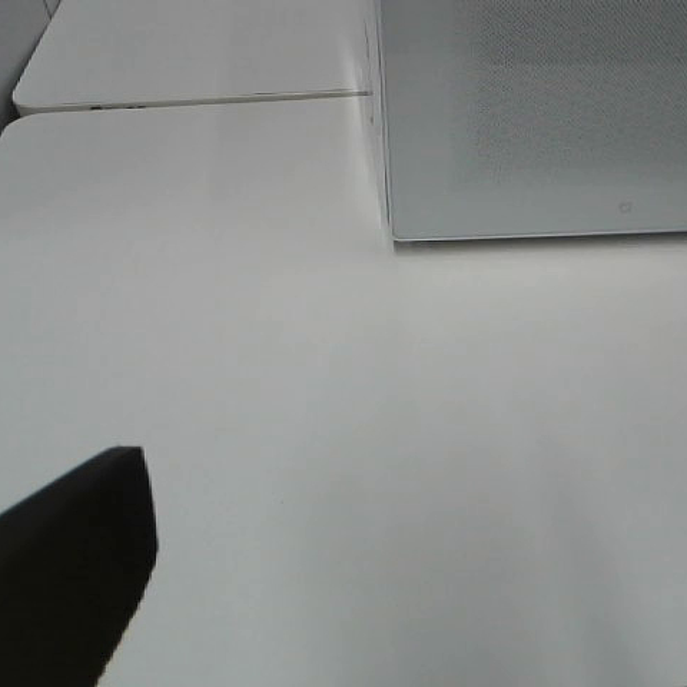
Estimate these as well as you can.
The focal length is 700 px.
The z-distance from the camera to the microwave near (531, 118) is 45cm.
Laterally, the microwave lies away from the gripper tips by 6cm to the right.
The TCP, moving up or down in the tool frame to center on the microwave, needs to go 3cm up.
